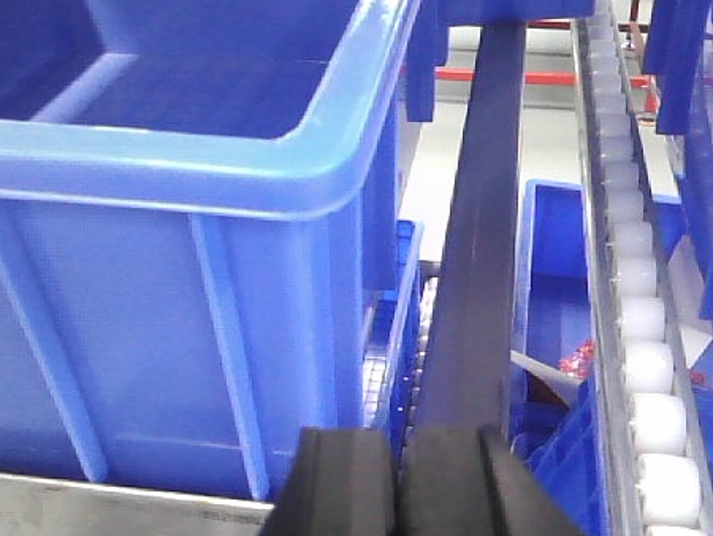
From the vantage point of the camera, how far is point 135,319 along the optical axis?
10.12 inches

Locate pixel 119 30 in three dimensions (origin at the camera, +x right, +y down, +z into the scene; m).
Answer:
(-0.198, -0.199, 0.673)

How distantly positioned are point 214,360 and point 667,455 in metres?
0.198

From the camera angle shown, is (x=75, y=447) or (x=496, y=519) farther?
(x=75, y=447)

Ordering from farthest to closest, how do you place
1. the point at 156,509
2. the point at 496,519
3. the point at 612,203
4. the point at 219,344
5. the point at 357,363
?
the point at 612,203
the point at 156,509
the point at 357,363
the point at 219,344
the point at 496,519

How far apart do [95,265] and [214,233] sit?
45 millimetres

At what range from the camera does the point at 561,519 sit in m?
0.088

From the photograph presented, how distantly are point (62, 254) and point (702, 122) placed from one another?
0.346 m

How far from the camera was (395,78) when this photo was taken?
10.48 inches

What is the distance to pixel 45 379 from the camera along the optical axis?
28.0 cm

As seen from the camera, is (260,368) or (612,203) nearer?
(260,368)

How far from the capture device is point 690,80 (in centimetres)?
46.8

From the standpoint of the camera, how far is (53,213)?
0.232 m

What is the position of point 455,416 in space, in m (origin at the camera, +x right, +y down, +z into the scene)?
(0.041, 0.062, 0.326)

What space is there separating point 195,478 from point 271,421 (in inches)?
2.07

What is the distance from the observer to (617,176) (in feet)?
1.681

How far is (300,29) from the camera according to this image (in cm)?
63.5

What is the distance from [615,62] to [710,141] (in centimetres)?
26.8

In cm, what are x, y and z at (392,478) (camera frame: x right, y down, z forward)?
(0.5, 2.7, 10.2)

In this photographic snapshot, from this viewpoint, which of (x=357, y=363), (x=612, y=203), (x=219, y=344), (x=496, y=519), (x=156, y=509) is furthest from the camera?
(x=612, y=203)

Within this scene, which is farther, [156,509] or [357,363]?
[156,509]

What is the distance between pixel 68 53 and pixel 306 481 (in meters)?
0.646

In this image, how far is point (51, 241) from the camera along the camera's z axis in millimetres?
242
